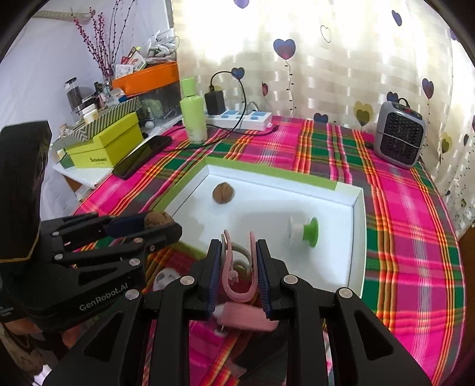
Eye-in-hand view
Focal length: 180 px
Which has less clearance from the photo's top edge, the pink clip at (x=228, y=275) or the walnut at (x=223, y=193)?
the walnut
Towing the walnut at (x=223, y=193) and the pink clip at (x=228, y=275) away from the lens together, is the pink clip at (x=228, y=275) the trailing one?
yes
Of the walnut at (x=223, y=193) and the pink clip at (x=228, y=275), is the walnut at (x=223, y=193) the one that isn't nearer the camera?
yes
